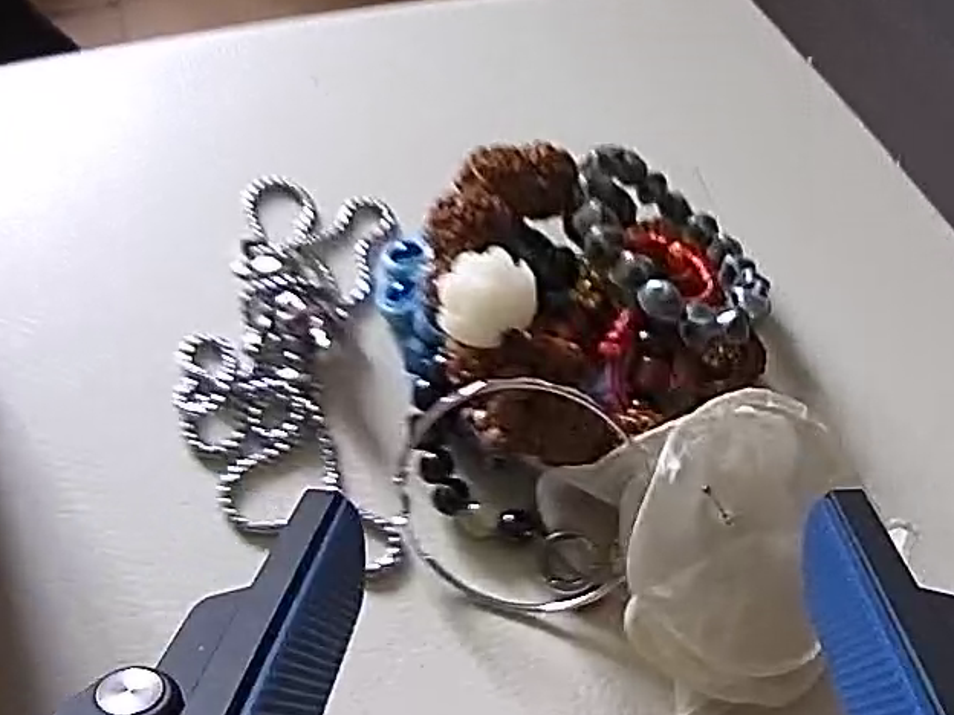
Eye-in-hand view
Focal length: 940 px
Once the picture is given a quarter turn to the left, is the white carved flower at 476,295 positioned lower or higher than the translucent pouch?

lower

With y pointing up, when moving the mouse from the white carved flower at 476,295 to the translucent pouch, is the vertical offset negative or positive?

negative

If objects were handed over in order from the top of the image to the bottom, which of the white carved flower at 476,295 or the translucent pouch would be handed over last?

the translucent pouch

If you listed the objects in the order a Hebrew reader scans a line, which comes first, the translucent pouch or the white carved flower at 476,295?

the translucent pouch

